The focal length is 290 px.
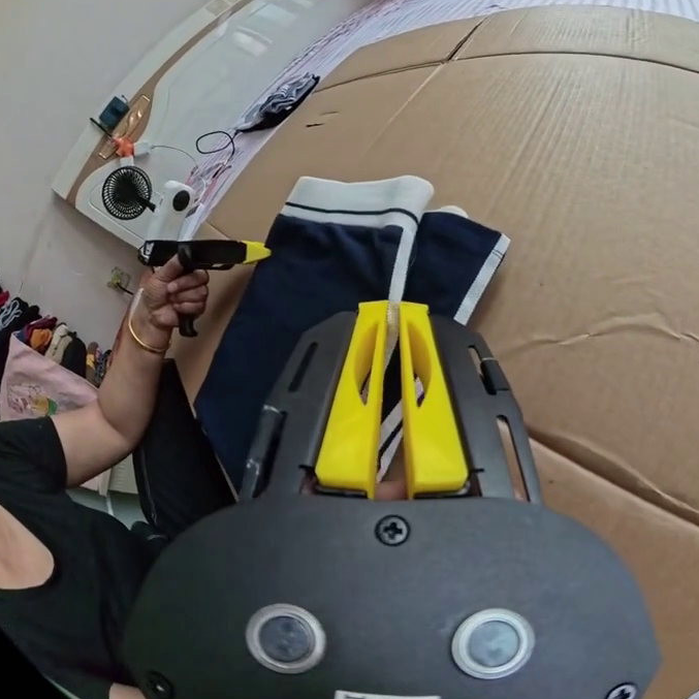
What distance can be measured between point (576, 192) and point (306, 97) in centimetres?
132.2

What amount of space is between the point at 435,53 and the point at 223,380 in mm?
1034

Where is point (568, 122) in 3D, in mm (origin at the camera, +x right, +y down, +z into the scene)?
(326, -337, 264)

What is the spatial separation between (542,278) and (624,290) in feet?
0.30

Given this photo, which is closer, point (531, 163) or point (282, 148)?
point (531, 163)

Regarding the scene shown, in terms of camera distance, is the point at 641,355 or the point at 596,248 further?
the point at 596,248

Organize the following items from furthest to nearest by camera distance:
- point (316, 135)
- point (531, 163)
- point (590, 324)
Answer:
1. point (316, 135)
2. point (531, 163)
3. point (590, 324)

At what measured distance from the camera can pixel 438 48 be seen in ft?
1.76

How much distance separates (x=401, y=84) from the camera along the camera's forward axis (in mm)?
567

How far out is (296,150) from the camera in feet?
2.52

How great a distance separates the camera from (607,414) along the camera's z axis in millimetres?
192

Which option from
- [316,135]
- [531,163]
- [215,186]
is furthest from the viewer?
[215,186]

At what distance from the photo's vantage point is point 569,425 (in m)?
0.21

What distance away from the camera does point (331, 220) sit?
0.41 meters

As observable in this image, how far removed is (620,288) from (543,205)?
0.467ft

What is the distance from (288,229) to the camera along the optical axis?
0.48m

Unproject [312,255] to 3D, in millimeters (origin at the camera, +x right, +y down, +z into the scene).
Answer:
(-59, -141, 425)

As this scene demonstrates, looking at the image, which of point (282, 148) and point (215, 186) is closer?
point (282, 148)

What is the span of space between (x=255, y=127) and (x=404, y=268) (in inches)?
59.26

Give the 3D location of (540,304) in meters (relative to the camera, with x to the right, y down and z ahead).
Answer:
(0.198, -0.043, 0.256)

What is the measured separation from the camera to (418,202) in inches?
12.22

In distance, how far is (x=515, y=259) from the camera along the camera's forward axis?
283 millimetres

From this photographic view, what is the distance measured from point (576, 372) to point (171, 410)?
3.148 ft
